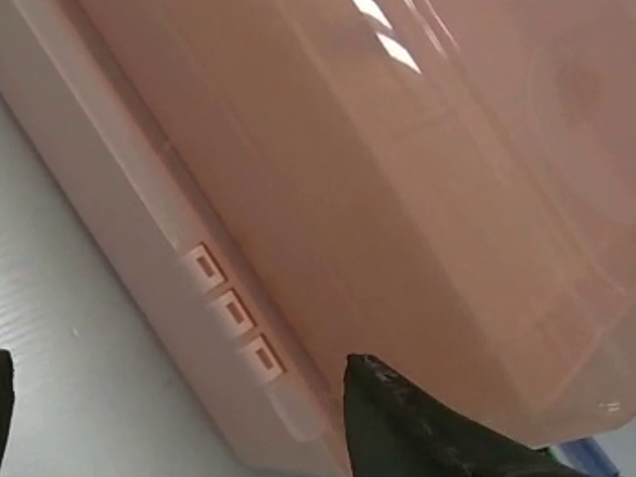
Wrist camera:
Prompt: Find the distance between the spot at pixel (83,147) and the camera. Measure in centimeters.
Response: 28.7

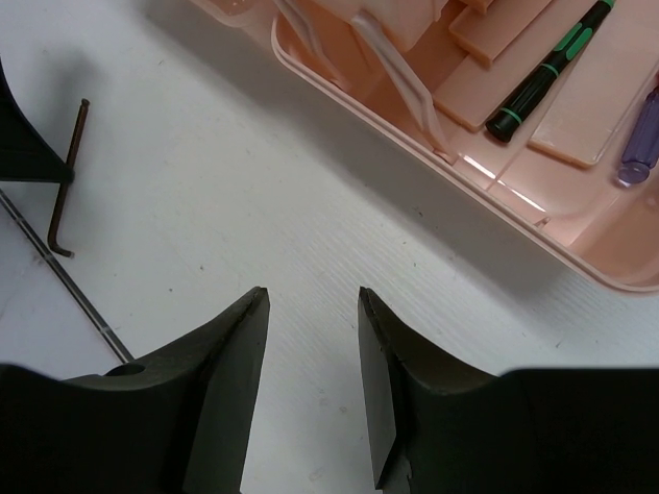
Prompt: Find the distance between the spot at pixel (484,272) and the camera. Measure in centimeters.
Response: 26.9

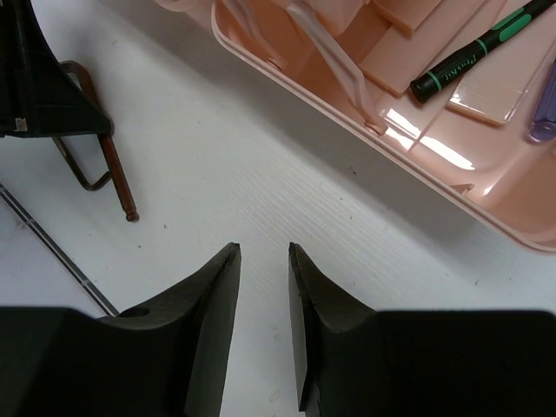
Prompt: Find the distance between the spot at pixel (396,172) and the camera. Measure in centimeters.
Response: 26.0

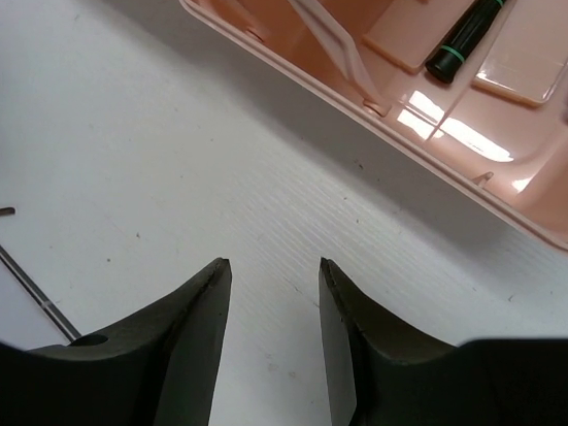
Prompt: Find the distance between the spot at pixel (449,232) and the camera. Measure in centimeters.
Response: 24.6

